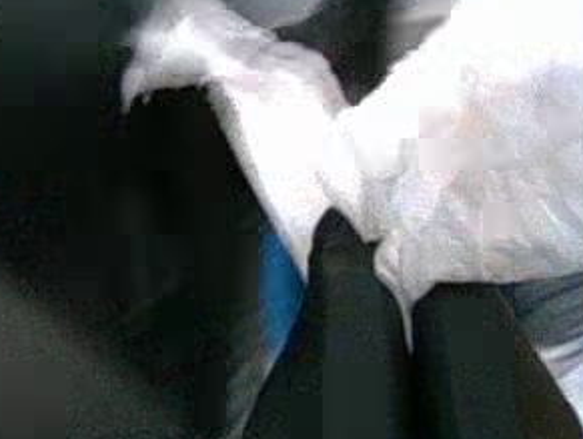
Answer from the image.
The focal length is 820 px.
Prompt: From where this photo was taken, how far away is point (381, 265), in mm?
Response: I'd estimate 82 mm.

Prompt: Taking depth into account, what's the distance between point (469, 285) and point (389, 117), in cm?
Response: Somewhere around 2.4 cm.

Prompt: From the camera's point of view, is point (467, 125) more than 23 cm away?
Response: Nope

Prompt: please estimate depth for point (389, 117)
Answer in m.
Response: 0.096 m, roughly.

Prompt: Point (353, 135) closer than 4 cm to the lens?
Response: Nope

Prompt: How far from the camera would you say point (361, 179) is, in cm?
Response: About 9.3 cm from the camera.

